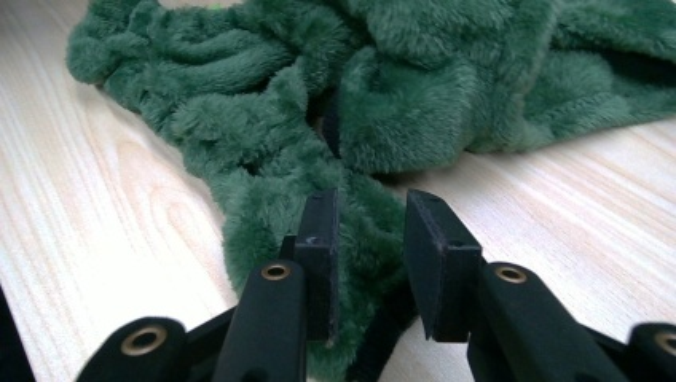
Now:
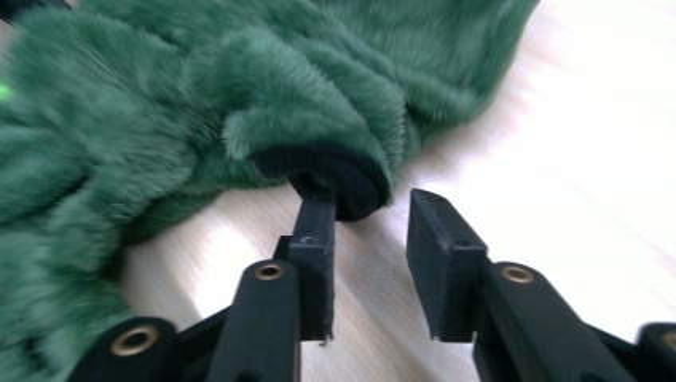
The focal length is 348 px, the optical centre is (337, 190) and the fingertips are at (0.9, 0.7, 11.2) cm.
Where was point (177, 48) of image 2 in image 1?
out of view
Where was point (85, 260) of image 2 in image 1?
[298, 97]
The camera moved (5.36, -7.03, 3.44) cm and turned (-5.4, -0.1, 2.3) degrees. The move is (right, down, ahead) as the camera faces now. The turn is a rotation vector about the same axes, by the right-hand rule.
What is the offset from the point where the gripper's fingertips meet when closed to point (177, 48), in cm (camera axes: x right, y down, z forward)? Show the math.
Same point in image 1: out of view, so can't triangulate
Depth: about 10.8 cm
Right of the camera = (x - centre x) * depth / focal length = (177 - 337) * 10.8 / 348 = -5.0 cm
Down from the camera = (y - centre y) * depth / focal length = (48 - 190) * 10.8 / 348 = -4.4 cm
Offset = (right, down, depth) - fingertips = (-5.0, -4.4, 10.8) - (0.9, 0.7, 11.2) = (-5.9, -5.1, -0.4) cm
Would closing now pinch that exact spot? no
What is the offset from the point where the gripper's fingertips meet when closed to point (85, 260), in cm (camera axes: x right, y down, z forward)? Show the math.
Same point in image 1: (298, 97)
Lens distortion: small
Corrected for the turn = (298, 97) rotated by (5.4, 0.1, -2.3) degrees = (293, 63)
Disparity in x = 293 - 85 = 208 px
Pixels from centre = 293 - 337 = -44 px
Depth = (focal length * move right - pixels from centre * move ahead) / disparity = (348 * 5.36 - (-44) * 3.44) / 208 = (1865.28 - (-151.36)) / 208 = 2016.64 / 208 = 9.7 cm
Right of the camera = (x - centre x) * depth / focal length = (85 - 337) * 9.7 / 348 = -7.0 cm
Down from the camera = (y - centre y) * depth / focal length = (260 - 190) * 9.7 / 348 = 2.0 cm
Offset = (right, down, depth) - fingertips = (-7.0, 2.0, 9.7) - (0.9, 0.7, 11.2) = (-7.9, 1.3, -1.5) cm
Would closing now pinch that exact spot? no
